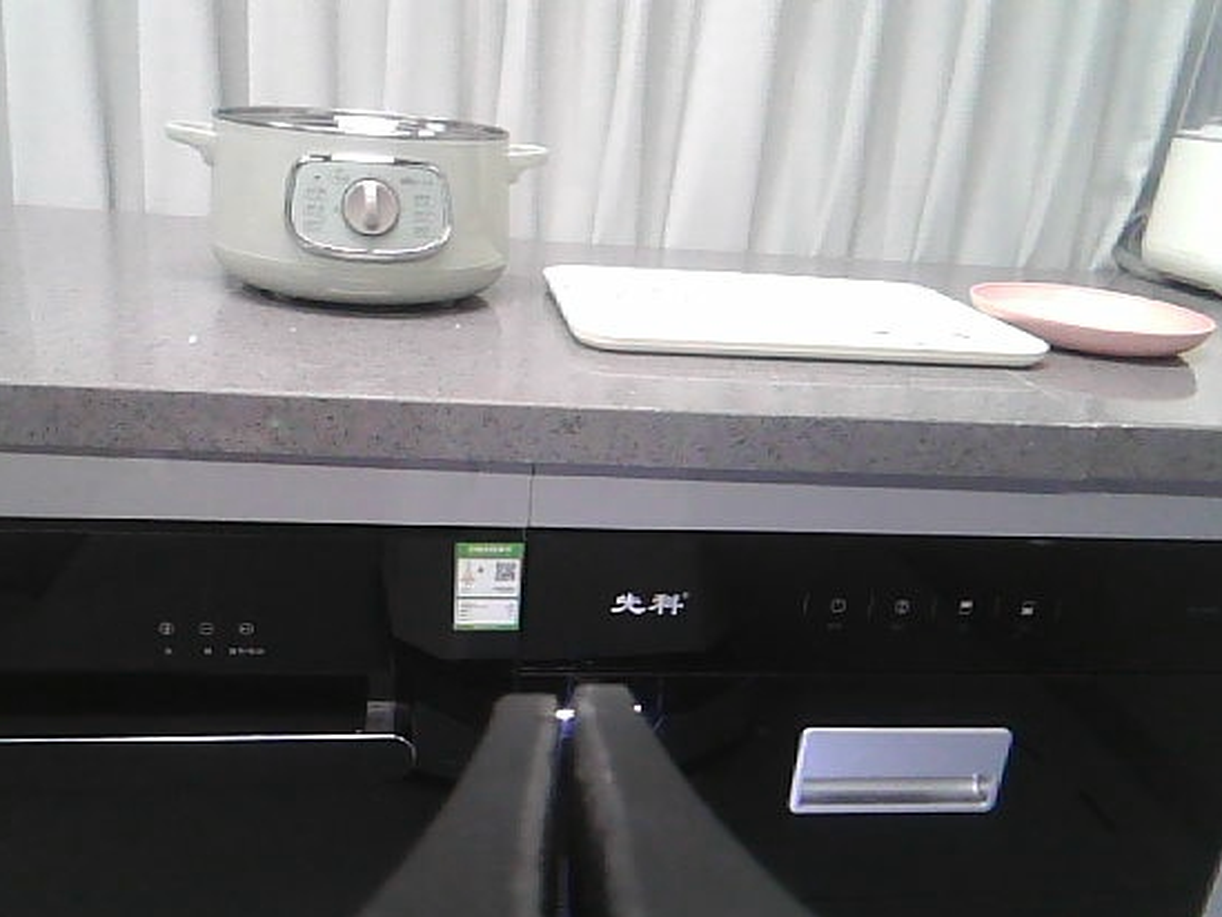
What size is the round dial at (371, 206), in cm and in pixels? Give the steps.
Actual size ≈ 4.1 cm
Endpoints: (341, 206), (399, 206)
Apparent size = 399 - 341 = 58 px
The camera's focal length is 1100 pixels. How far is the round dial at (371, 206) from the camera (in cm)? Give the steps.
Distance from the camera = focal length * actual size / apparent size = 1100 * 4.1 / 58 = 77.8 cm
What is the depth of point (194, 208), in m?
1.209
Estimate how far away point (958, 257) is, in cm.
133.2
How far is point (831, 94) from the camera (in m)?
1.241
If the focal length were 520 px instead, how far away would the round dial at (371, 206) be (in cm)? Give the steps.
Distance from the camera = focal length * actual size / apparent size = 520 * 4.1 / 58 = 36.8 cm
